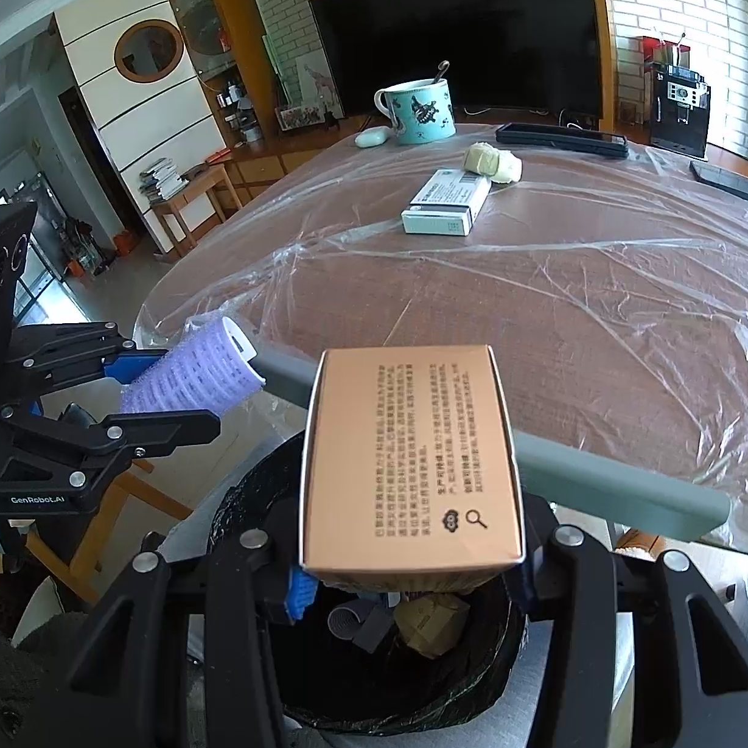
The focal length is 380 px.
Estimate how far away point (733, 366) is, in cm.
15.0
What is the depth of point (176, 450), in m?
1.21
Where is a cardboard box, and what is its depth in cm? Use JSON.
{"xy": [411, 490], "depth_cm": 7.4}
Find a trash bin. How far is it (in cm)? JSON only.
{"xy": [333, 686], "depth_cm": 23.6}
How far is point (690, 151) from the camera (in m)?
0.85
